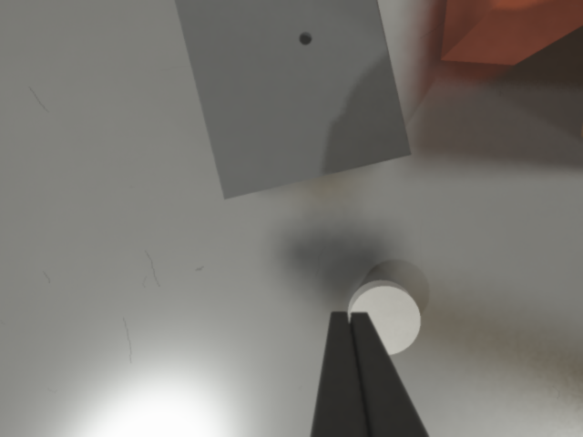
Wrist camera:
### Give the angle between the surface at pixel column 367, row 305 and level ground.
approx. 0 degrees

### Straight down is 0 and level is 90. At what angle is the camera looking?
approx. 6 degrees

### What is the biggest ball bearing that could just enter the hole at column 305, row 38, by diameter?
approx. 0.4cm

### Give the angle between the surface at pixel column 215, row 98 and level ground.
approx. 0 degrees

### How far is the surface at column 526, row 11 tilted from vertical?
approx. 0 degrees

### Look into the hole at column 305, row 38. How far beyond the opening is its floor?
approx. 0.4cm

